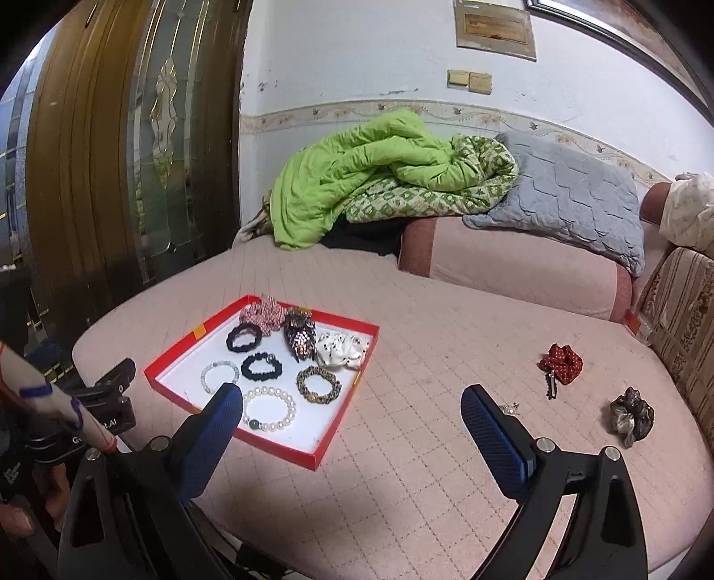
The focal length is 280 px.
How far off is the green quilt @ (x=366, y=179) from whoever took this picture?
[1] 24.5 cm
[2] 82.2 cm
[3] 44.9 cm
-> [2] 82.2 cm
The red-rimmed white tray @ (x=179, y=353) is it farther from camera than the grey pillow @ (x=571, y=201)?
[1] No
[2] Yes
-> [1] No
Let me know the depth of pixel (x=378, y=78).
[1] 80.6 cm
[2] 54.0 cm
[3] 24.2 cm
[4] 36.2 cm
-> [1] 80.6 cm
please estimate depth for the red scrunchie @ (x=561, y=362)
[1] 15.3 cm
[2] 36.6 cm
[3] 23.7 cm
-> [2] 36.6 cm
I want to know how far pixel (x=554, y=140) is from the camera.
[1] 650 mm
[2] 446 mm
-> [1] 650 mm
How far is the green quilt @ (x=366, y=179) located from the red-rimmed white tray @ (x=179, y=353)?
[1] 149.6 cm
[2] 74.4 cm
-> [2] 74.4 cm
